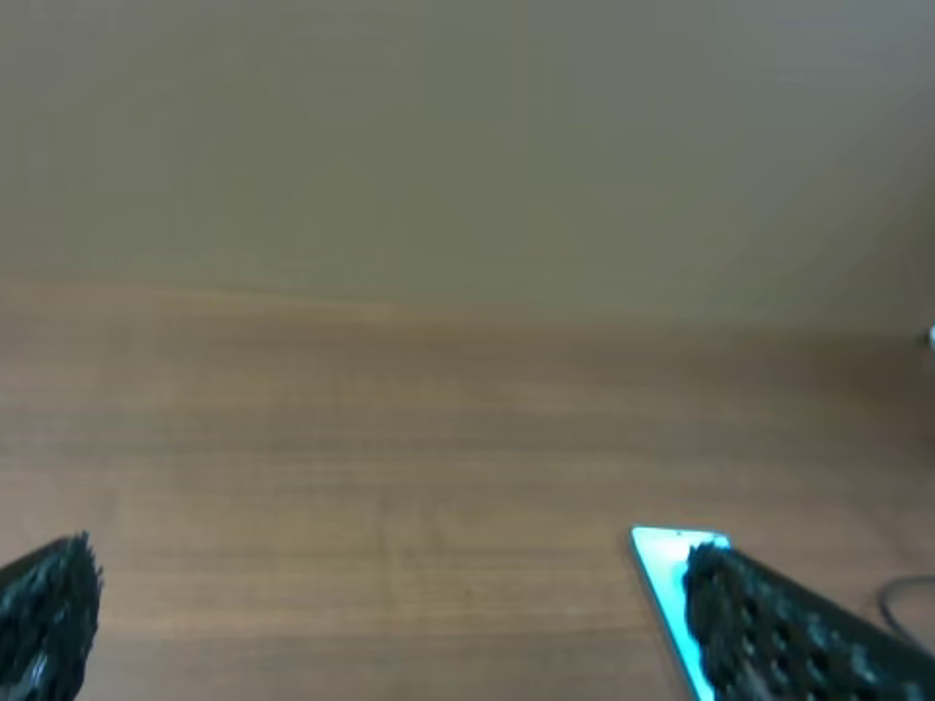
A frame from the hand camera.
Compute the lateral displacement of the phone from the center of the fingertips.
(A) 167 mm to the right
(B) 167 mm to the left
Answer:
A
fingertips to the phone, forward component along the gripper's pointing direction only?
(A) 242 mm
(B) 143 mm
Answer:
A
